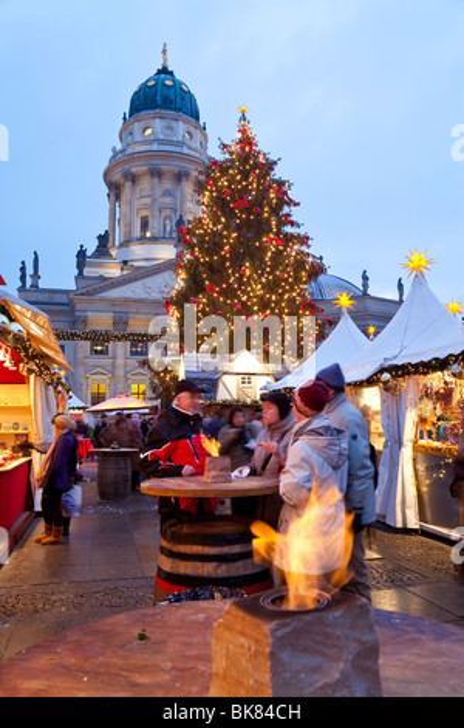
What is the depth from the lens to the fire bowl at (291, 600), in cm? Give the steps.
Edges: (259, 602), (330, 600)
Physical span parallel to the image plane ≈ 18.4 cm
Apparent span = √((330 - 259)² + (602 - 600)²) = 71 px
Focal length ≈ 530 px
Depth = focal length · physical span / apparent span = 530 · 18.4 / 71 = 137.4 cm
